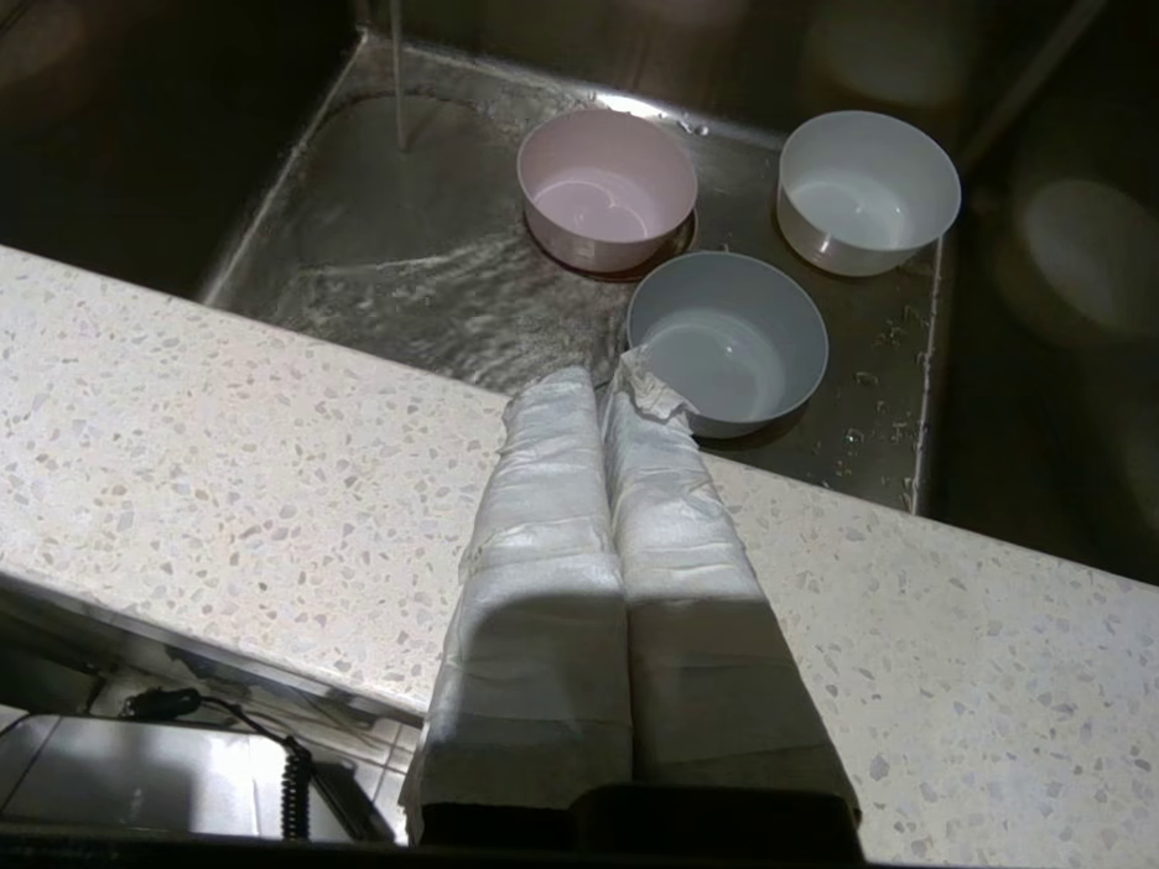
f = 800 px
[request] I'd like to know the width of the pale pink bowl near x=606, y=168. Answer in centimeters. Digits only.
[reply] 12
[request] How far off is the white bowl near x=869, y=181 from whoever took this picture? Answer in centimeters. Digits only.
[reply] 55
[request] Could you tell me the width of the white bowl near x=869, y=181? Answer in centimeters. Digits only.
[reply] 11
